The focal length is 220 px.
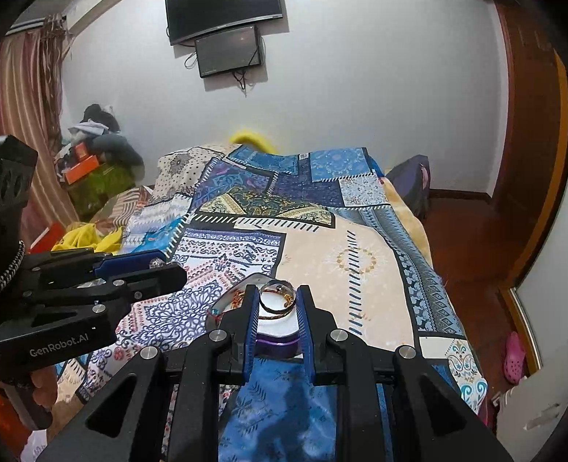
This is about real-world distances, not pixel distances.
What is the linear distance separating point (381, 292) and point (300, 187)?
19.07 inches

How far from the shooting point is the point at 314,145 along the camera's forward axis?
1401 mm

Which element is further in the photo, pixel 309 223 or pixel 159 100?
pixel 159 100

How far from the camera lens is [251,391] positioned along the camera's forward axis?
0.527 feet

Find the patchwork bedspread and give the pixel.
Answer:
(353, 258)

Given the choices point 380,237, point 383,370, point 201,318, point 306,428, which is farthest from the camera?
point 380,237

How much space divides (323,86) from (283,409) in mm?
1467

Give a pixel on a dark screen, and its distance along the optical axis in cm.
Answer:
(228, 50), 98.6 cm

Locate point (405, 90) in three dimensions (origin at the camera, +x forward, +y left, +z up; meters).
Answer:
(1.087, -0.789, 0.905)

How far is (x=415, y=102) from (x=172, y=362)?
5.445 feet

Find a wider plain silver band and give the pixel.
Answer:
[277, 299]

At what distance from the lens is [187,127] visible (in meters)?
1.367

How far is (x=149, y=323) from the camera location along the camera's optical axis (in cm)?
22.2

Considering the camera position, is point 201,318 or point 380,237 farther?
point 380,237

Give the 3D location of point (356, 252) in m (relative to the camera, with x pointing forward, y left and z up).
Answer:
(0.304, -0.101, -0.030)

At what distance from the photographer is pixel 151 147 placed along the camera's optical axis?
1452 millimetres

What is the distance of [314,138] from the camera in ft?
4.501

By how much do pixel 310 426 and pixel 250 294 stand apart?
12.6 centimetres

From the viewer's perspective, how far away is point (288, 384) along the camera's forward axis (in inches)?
6.32

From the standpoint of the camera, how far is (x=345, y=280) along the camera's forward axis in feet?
0.863
